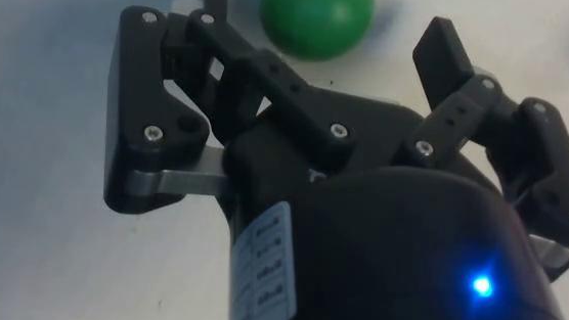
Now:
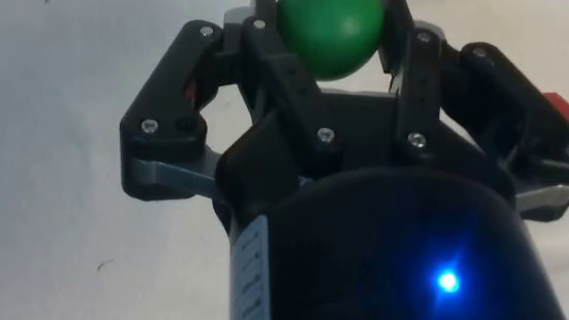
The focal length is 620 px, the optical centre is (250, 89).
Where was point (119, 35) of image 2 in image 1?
out of view
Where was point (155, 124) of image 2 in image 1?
moved
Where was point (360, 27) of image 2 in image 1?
moved
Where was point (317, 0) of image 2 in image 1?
moved
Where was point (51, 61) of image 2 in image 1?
out of view
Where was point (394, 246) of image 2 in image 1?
on the gripper
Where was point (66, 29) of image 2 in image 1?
out of view
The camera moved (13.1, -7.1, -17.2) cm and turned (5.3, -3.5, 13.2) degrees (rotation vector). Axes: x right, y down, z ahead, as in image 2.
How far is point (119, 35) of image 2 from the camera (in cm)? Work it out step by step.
Same point in image 1: out of view, so can't triangulate
Estimated depth ≈ 39.1 cm
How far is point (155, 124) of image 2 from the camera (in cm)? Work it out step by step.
Same point in image 1: it moved, so can't triangulate
Estimated depth ≈ 14.8 cm
